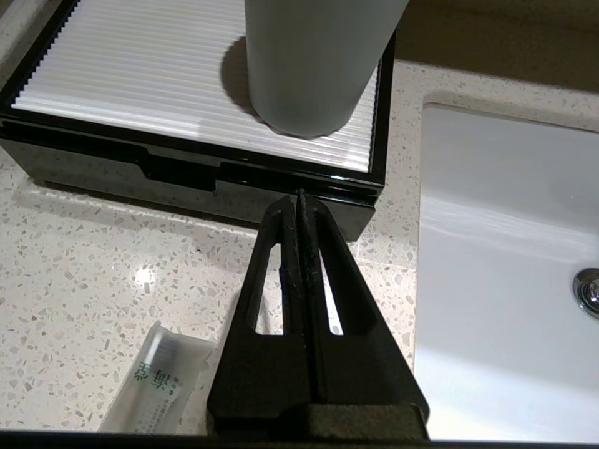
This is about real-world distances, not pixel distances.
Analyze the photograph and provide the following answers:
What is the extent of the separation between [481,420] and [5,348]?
36.9 centimetres

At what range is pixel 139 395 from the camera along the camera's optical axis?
197mm

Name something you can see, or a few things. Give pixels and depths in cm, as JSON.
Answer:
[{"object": "box", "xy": [186, 168], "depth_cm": 21.3}]

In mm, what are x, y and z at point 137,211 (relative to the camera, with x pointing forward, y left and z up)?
(257, 107, 8)

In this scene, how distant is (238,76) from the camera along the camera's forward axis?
0.759 ft

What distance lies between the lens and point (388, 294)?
0.254 m

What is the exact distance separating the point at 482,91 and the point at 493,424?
283 millimetres

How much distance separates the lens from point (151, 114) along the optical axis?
21.2cm

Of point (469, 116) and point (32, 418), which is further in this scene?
point (469, 116)

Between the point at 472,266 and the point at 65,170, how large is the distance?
1.246 ft

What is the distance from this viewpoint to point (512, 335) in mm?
405

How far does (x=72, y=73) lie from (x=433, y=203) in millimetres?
356

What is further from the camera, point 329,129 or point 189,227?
point 189,227

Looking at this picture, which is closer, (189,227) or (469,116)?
(189,227)

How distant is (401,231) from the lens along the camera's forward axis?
0.277 metres

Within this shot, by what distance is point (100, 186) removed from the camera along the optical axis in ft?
0.788

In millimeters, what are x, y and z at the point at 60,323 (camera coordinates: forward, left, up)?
(218, 137, -57)

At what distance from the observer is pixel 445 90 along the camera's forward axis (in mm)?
343
